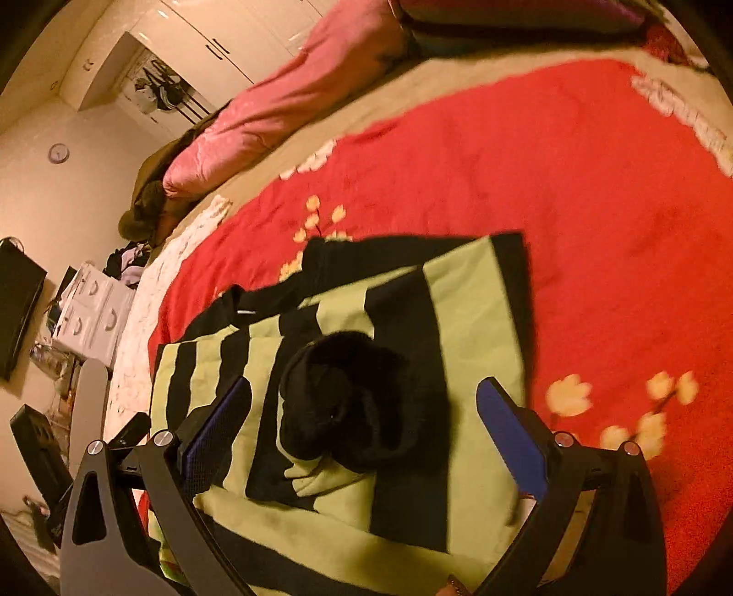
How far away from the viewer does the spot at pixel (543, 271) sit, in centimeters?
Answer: ~14 centimeters
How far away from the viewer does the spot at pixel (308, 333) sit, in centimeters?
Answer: ~21 centimeters
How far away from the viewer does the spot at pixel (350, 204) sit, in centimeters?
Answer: ~26 centimeters
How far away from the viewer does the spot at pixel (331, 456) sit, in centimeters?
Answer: ~14 centimeters
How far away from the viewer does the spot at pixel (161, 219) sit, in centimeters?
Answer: ~81 centimeters
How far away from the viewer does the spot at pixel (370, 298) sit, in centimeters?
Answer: ~18 centimeters
